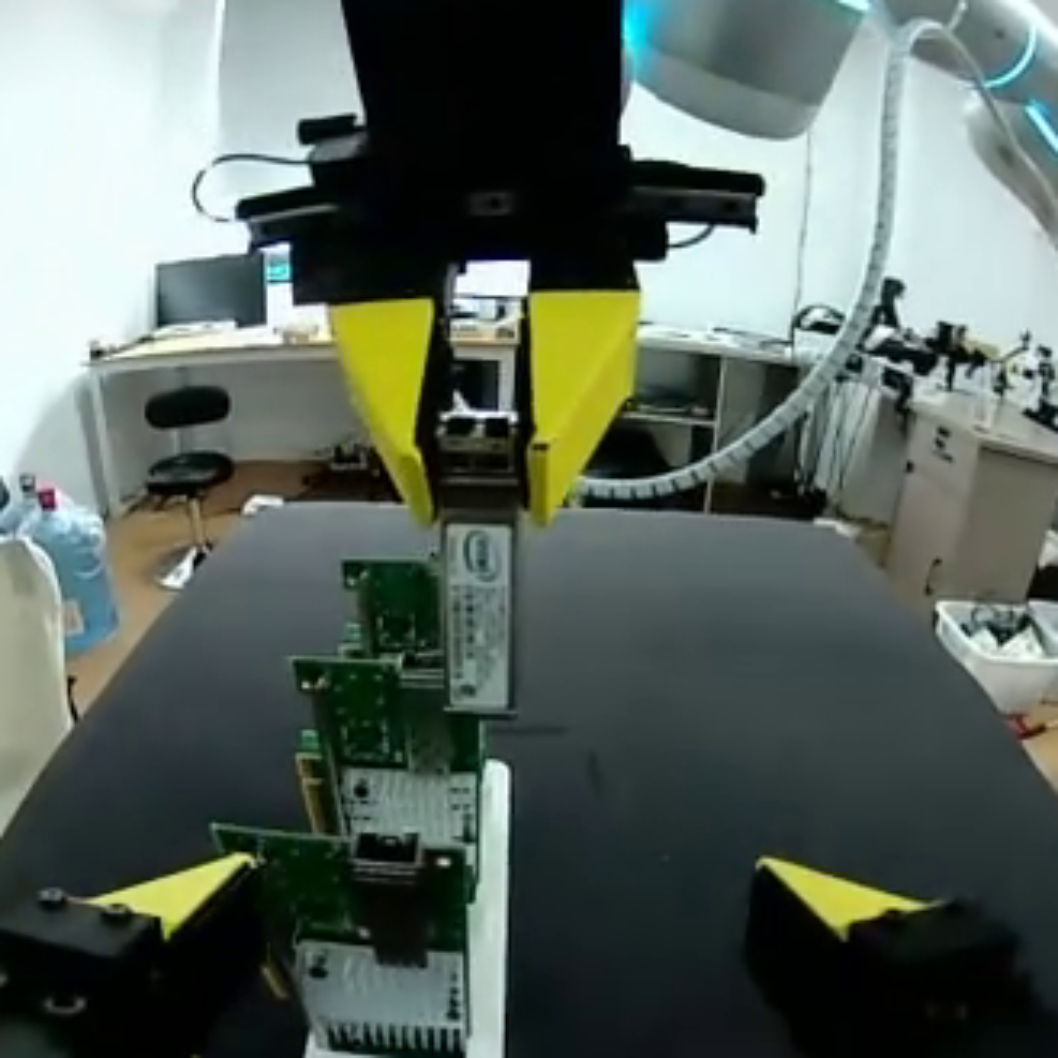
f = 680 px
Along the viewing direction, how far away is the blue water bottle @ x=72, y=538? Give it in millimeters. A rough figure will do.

1662

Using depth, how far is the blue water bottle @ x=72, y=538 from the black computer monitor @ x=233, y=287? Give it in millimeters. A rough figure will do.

1702

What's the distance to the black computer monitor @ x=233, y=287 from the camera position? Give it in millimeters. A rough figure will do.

2723

